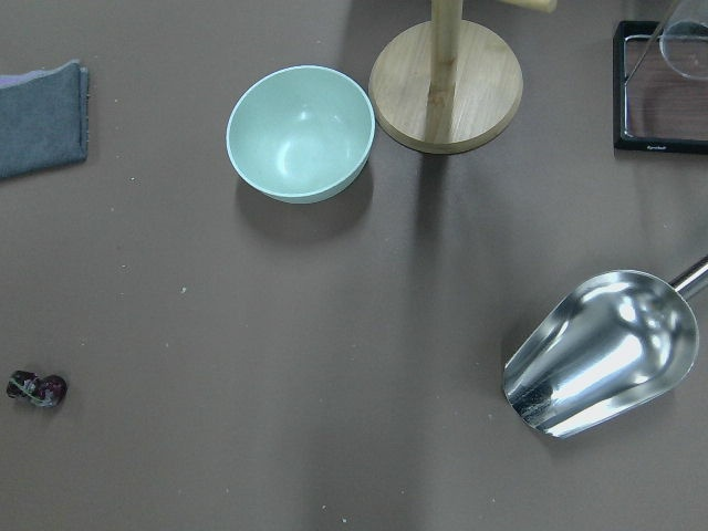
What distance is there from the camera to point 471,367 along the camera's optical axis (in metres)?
0.432

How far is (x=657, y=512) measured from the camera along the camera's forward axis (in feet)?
1.260

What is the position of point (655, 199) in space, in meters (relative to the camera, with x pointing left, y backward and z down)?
(-0.268, -0.457, -0.058)

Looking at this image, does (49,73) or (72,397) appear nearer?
(72,397)

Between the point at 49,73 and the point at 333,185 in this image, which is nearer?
the point at 333,185

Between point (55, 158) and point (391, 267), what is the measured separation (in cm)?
37.2

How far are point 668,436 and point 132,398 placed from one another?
1.474ft

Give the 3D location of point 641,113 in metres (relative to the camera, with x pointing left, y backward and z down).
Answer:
(-0.266, -0.476, -0.141)

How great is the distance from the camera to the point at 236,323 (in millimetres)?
468

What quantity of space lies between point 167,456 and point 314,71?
370 mm

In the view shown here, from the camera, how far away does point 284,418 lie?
0.438 m

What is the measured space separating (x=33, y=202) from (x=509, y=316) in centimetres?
49.1

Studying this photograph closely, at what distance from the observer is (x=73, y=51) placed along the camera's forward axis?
59.0 cm

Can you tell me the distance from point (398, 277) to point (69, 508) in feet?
1.140

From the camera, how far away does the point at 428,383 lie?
1.419 ft

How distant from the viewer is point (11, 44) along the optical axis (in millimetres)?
605

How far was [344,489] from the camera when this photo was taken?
0.415 m

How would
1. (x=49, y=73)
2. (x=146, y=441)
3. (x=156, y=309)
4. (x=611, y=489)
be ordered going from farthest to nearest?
(x=49, y=73) → (x=156, y=309) → (x=146, y=441) → (x=611, y=489)

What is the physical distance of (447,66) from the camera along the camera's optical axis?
0.468 meters

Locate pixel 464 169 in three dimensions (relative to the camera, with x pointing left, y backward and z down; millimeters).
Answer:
(-104, -488, -90)

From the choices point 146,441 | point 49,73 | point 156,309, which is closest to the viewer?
point 146,441

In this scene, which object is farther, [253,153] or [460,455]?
[253,153]

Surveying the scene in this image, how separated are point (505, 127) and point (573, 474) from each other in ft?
1.020
